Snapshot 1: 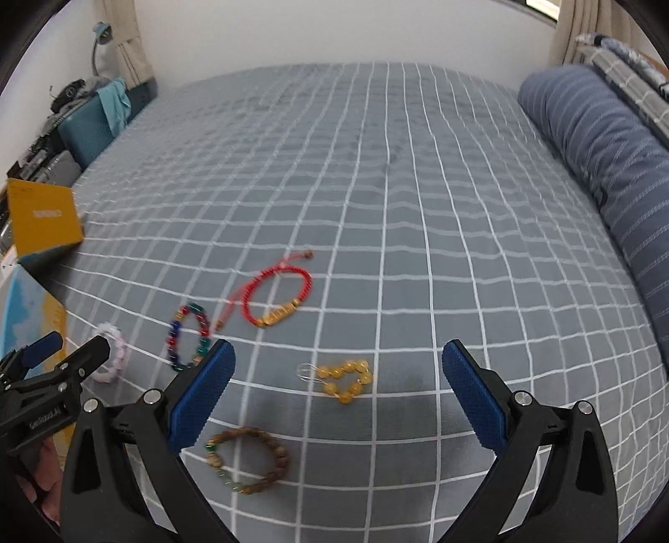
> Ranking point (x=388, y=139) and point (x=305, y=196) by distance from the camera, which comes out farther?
Point (x=388, y=139).
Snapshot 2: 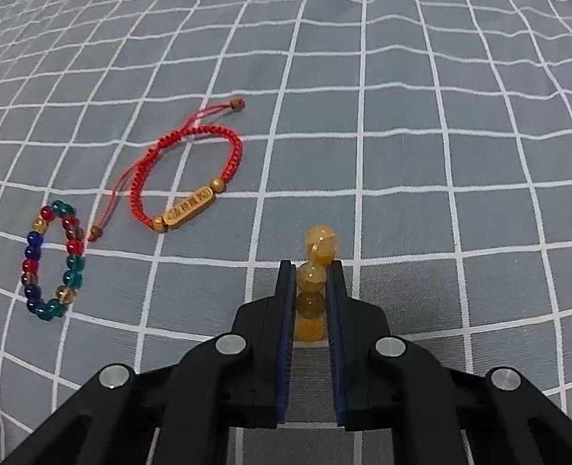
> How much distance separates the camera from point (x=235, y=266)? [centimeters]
About 17.6 cm.
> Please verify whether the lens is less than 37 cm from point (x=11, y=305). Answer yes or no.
Yes.
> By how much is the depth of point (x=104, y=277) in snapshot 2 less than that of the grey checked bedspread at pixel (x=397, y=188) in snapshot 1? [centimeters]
15.6 cm.
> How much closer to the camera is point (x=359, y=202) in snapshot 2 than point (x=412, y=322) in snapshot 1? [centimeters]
3.1 cm.
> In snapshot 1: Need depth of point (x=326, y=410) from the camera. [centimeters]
About 17.0 cm.
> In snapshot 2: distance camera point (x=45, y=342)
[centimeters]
About 16.8 cm.
